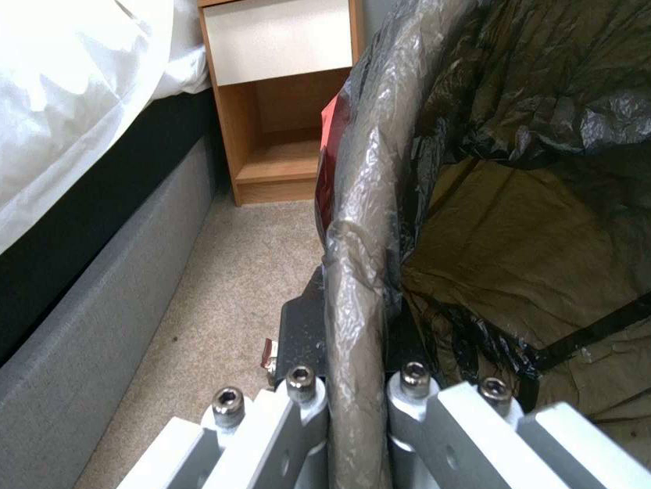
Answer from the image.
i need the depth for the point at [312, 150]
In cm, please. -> 116.7 centimetres
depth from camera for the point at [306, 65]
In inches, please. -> 36.5 inches
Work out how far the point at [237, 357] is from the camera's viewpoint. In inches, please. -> 28.1 inches
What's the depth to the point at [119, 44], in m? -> 0.606 metres
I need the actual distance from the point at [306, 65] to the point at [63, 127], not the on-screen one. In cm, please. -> 55.6 centimetres
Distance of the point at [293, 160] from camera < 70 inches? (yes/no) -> yes
